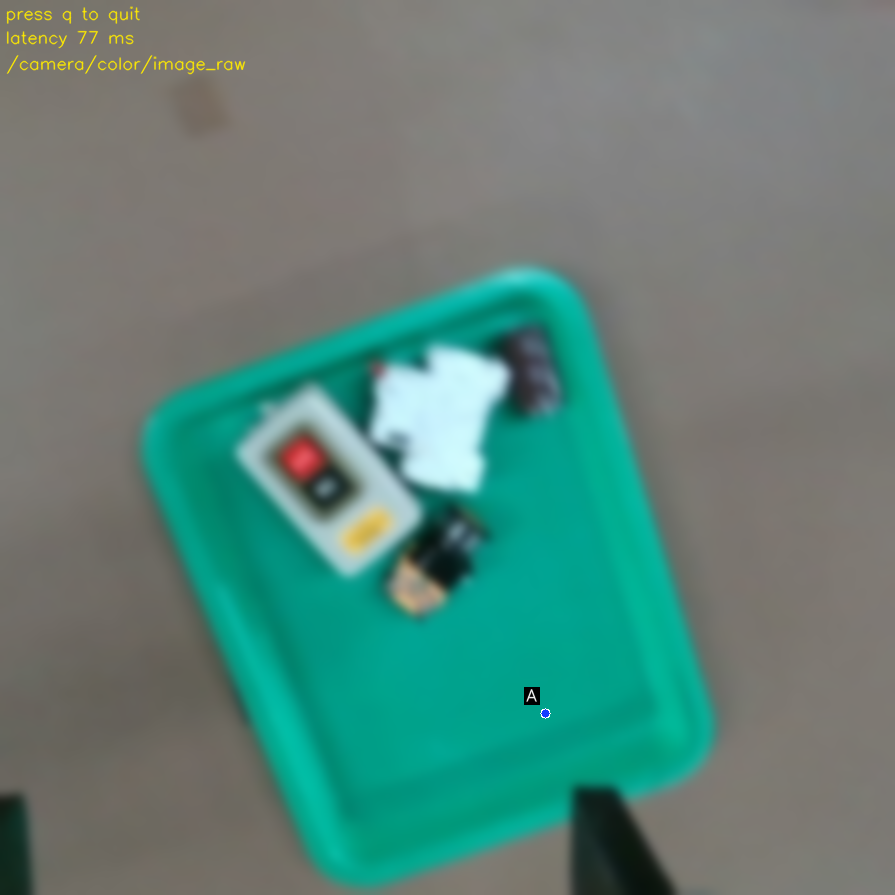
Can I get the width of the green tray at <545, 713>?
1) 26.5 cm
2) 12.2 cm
1)
